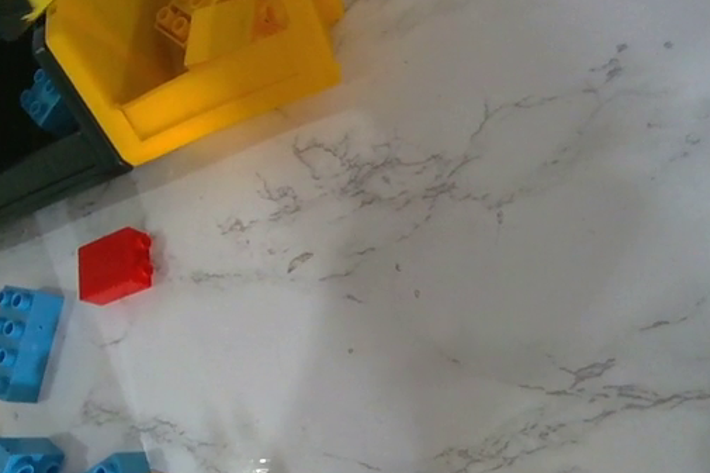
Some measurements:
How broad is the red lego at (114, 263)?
Approximately 42 millimetres.
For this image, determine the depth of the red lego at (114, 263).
Estimated at 292 millimetres.
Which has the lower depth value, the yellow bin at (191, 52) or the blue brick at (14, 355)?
Pretty sure it's the yellow bin.
